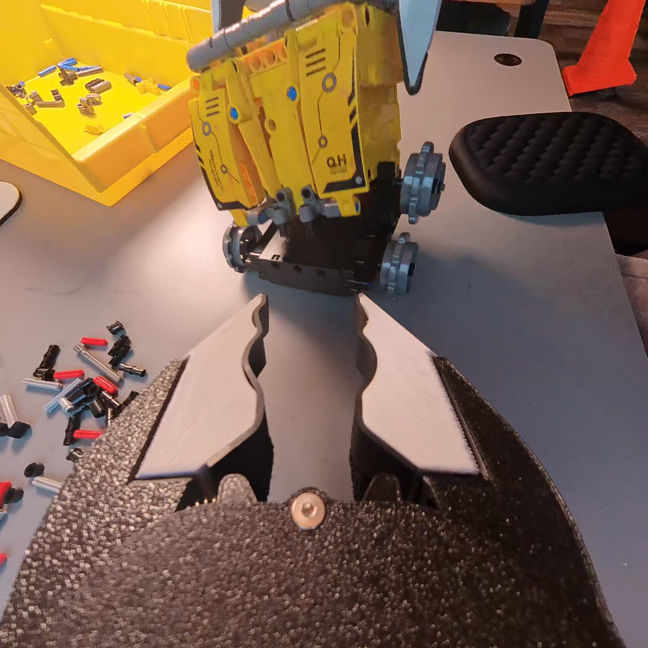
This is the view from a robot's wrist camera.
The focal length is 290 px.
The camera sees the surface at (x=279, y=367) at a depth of 7.4 inches.
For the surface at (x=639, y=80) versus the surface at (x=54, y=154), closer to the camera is the surface at (x=54, y=154).
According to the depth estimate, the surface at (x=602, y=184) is 10.0 inches from the camera.
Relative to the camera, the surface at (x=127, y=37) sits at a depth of 12.8 inches.
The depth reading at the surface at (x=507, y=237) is 9.8 inches.
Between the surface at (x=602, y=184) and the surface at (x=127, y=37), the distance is 20.1 inches.
